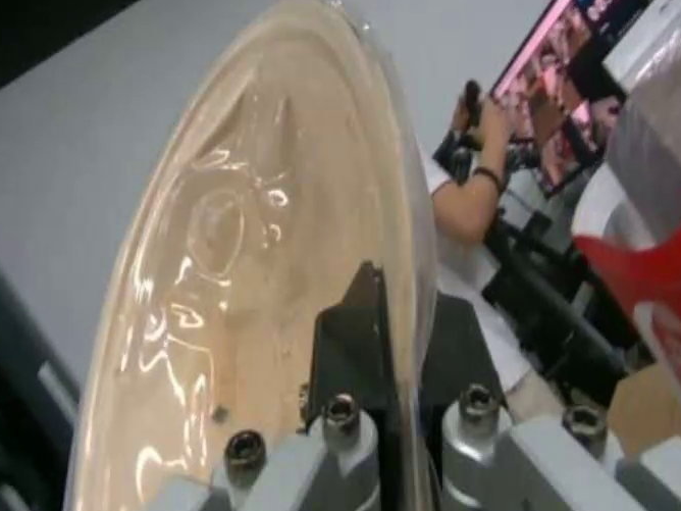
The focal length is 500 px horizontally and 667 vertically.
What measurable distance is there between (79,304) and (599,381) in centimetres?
242.3

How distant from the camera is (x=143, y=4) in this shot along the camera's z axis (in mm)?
3175

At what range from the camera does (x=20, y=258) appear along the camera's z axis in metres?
2.549

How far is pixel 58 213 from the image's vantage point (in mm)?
2660

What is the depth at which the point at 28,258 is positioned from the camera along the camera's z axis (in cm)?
255.8

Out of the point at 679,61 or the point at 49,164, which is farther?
the point at 49,164

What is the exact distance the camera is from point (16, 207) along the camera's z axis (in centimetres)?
262.1

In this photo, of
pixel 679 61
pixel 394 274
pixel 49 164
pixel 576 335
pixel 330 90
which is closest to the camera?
pixel 394 274

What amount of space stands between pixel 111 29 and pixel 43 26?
0.378 metres

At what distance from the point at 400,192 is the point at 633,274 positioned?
0.268 meters

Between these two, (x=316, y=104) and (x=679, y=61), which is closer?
(x=316, y=104)

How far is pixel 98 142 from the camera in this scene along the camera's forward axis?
283.5cm

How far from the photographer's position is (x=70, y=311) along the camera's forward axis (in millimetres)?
2532

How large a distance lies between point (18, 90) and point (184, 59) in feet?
3.039

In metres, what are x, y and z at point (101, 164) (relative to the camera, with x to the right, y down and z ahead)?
(-1.343, -0.382, 2.798)

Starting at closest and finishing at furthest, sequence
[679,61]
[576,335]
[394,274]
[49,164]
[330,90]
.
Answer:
[394,274] → [330,90] → [679,61] → [576,335] → [49,164]

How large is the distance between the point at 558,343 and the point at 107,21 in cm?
303.4

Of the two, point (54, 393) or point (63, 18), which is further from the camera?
point (63, 18)

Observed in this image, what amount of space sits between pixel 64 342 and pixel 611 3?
2499 mm

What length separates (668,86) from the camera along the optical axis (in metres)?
0.469

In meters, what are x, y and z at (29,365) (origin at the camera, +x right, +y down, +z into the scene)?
(-0.346, 0.092, 0.552)

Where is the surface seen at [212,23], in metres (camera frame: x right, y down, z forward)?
(-0.840, -1.141, 3.273)

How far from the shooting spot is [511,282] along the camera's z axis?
3.544 feet
